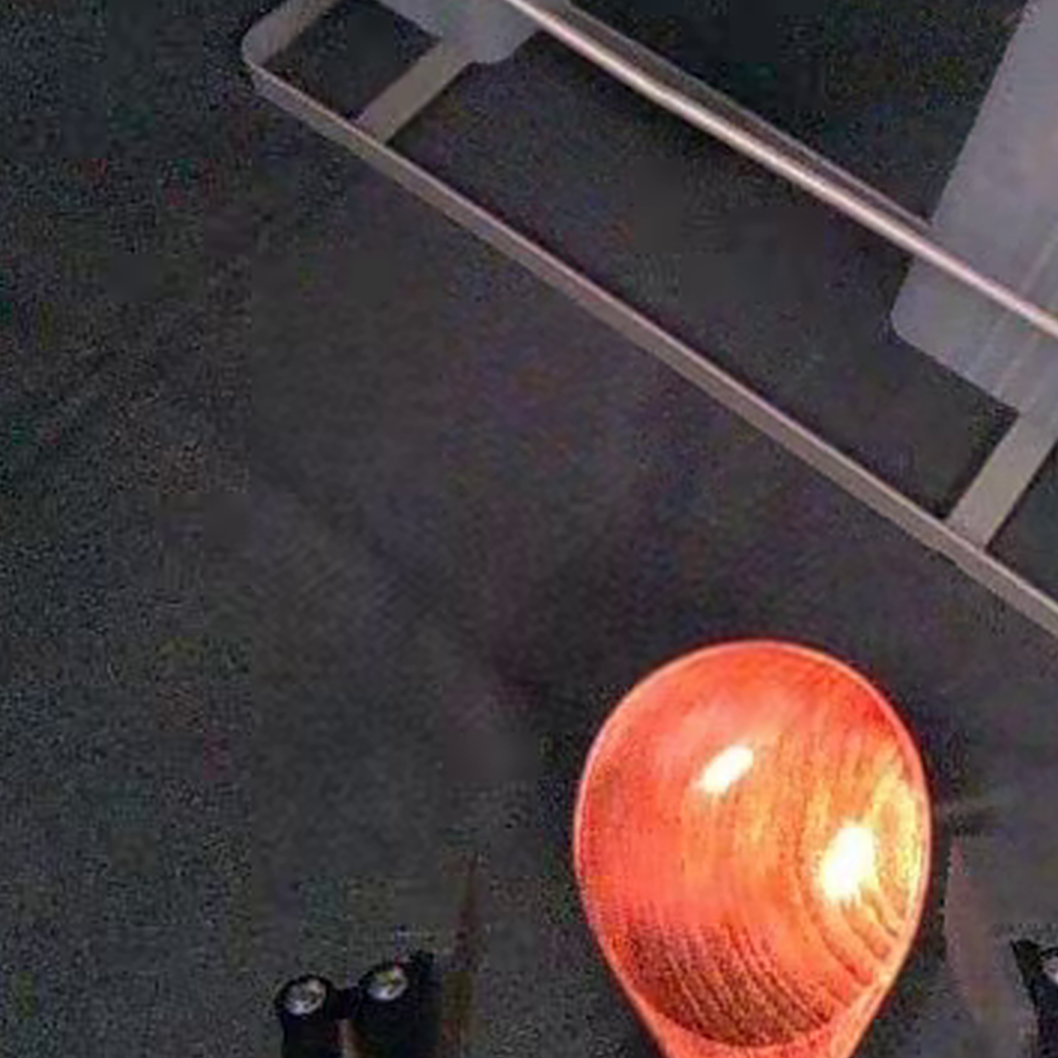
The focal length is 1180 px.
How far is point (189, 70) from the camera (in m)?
0.287
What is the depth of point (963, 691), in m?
0.235
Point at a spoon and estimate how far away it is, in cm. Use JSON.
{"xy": [748, 817], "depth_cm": 20.3}
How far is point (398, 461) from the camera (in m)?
0.249
